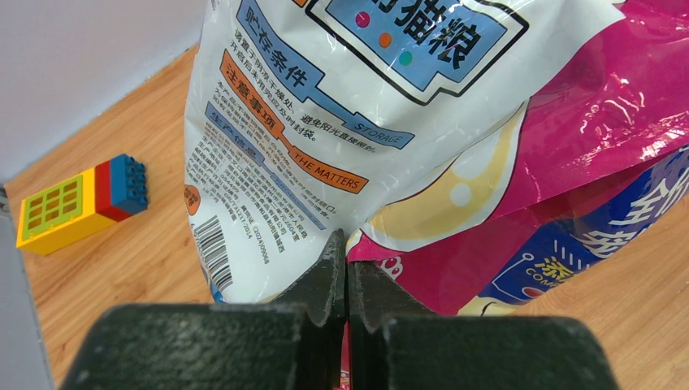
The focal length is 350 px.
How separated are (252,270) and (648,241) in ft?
0.991

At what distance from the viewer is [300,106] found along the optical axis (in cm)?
11.1

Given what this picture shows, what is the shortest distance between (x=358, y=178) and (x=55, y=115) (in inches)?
21.85

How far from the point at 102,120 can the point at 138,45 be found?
11.6 centimetres

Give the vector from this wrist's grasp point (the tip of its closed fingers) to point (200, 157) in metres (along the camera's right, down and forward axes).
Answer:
(-0.071, -0.037, 0.018)

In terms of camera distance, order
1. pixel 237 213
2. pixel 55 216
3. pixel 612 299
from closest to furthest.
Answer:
pixel 237 213
pixel 612 299
pixel 55 216

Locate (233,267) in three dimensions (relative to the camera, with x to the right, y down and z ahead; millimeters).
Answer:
(-56, 33, 168)

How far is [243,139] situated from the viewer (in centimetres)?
14.2

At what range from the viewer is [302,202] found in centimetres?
14.2

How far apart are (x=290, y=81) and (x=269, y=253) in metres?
0.082

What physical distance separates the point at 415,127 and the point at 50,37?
0.526m

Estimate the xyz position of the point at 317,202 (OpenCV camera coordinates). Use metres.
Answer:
(-0.013, 0.002, 0.136)

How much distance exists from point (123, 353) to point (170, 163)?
44.2 centimetres

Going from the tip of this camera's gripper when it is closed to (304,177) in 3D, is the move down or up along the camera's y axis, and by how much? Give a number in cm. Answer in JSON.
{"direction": "up", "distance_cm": 2.5}

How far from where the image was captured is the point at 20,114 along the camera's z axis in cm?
45.6

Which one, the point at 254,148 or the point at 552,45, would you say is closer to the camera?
the point at 552,45

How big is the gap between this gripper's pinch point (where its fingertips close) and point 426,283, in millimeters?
49

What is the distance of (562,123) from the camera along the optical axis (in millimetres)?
84

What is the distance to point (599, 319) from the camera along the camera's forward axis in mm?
261

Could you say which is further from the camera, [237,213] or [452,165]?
[237,213]

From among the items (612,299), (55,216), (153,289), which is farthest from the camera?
(55,216)

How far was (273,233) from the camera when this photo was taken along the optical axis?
158 millimetres

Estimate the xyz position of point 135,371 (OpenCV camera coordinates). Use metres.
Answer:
(-0.019, 0.015, 0.030)

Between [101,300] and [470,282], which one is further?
[101,300]

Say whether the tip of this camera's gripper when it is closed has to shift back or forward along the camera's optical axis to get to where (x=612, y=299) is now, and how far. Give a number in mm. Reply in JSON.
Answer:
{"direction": "forward", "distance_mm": 115}

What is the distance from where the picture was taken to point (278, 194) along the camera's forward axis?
0.490ft

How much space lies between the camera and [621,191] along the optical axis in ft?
0.328
